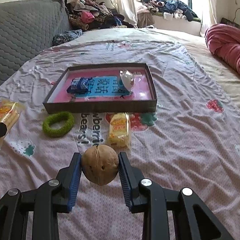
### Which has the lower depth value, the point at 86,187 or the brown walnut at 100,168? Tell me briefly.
I'd say the brown walnut at 100,168.

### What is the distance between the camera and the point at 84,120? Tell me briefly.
About 32.9 cm from the camera.

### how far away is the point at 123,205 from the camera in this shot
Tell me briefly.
Maybe 17.5 cm.

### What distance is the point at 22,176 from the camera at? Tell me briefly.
Estimated at 20.6 cm.

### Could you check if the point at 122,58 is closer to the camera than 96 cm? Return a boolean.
True

